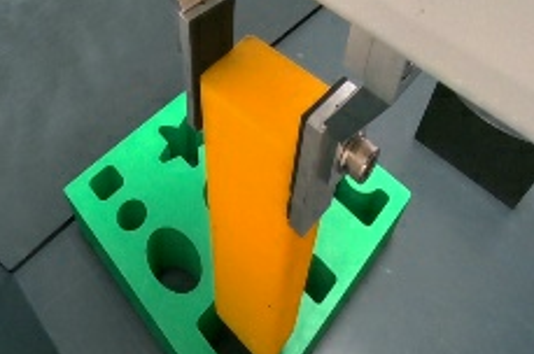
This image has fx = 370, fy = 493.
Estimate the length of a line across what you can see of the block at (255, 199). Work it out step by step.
Real size ≈ 15.3 cm
Edges: (244, 344), (267, 44)
Apparent size = √((267 − 244)² + (344 − 44)²) = 301 px
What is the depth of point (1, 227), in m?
0.344
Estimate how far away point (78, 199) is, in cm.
32.9
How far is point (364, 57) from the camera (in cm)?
9.3
